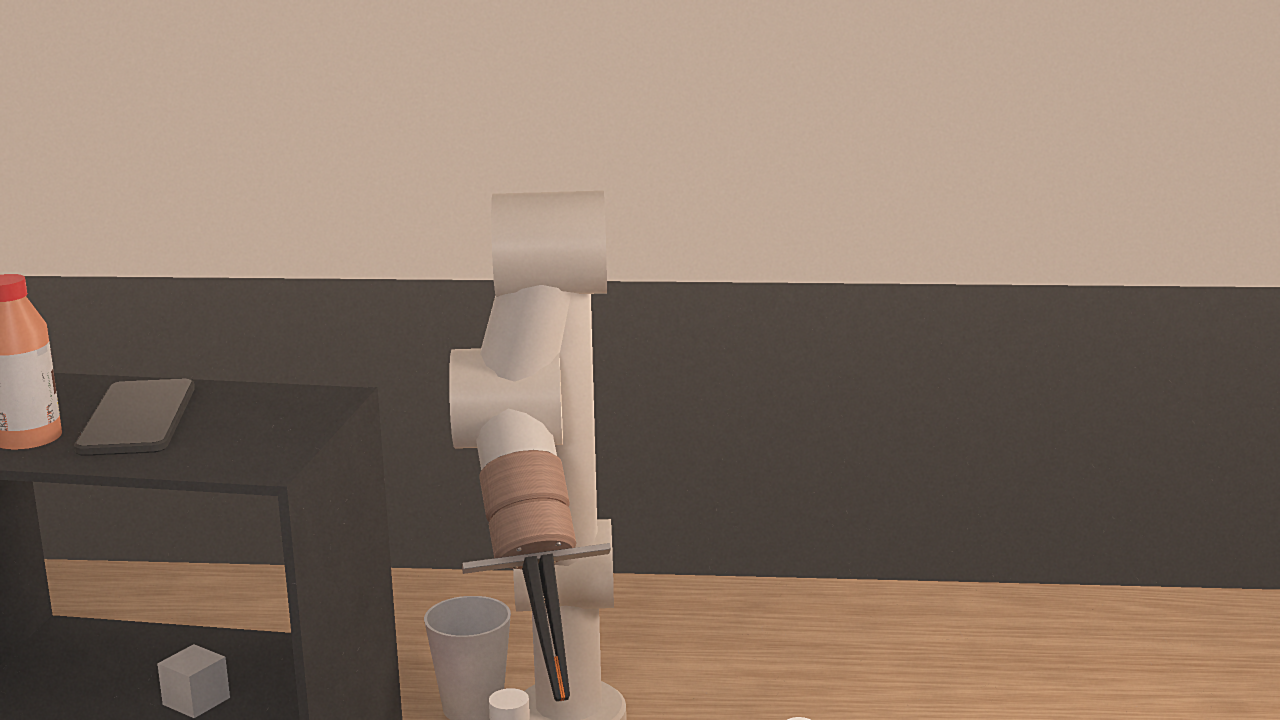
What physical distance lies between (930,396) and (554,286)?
11.611 feet

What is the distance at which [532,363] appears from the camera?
1.522 metres

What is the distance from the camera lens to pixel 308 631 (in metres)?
1.287

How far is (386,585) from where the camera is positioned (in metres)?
1.466

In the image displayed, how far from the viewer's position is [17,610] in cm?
149.6

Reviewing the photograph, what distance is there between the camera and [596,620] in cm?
174.5

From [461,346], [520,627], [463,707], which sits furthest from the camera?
[461,346]

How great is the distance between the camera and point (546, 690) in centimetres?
175.5

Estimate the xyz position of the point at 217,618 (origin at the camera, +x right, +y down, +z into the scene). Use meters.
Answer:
(-0.505, 0.309, 2.056)

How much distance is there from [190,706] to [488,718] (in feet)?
1.638

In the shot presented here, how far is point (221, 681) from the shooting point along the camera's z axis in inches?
55.20

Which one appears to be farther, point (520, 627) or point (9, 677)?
point (520, 627)

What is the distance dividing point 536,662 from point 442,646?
0.104 metres

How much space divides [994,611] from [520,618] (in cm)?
56.2

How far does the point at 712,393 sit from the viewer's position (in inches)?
195.74

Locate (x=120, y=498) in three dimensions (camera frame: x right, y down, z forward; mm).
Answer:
(-1314, 350, 4348)

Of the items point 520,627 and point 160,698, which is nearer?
point 160,698
